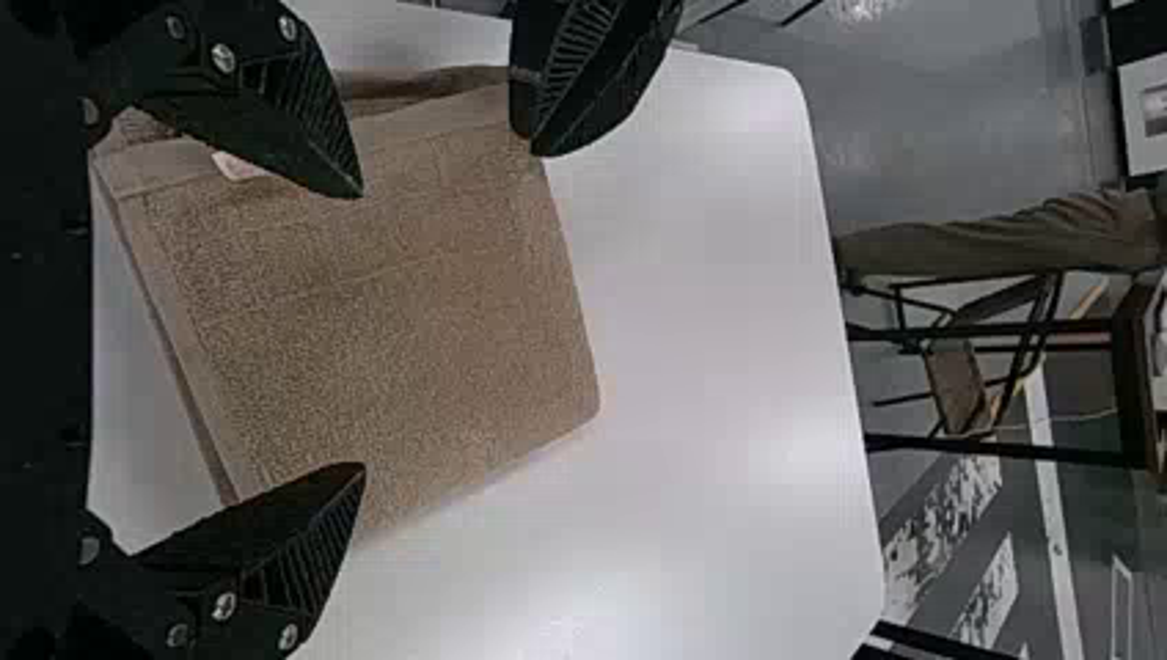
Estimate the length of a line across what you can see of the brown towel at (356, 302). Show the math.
Physical span ≈ 19.4 cm
Edges: (177, 363), (560, 235)
Apparent span = √((560 - 177)² + (363 - 235)²) = 404 px
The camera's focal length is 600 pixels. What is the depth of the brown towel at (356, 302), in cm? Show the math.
Depth = focal length · physical span / apparent span = 600 · 19.4 / 404 = 28.8 cm
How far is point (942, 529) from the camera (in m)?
2.996
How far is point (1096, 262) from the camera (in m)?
1.684
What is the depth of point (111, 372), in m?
0.227
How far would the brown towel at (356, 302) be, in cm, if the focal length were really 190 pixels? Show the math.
Depth = focal length · physical span / apparent span = 190 · 19.4 / 404 = 9.1 cm
